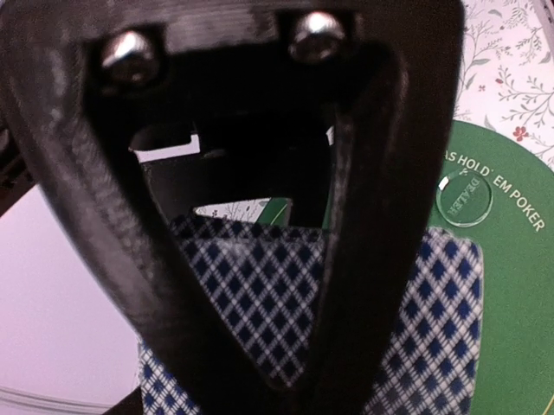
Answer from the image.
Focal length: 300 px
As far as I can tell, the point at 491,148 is 251mm from the camera.
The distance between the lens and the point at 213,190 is 99mm.
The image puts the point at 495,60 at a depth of 270mm.
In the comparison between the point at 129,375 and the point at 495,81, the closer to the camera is the point at 495,81.
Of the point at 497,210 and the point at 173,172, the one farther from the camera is the point at 497,210.
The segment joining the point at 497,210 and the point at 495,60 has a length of 202mm.
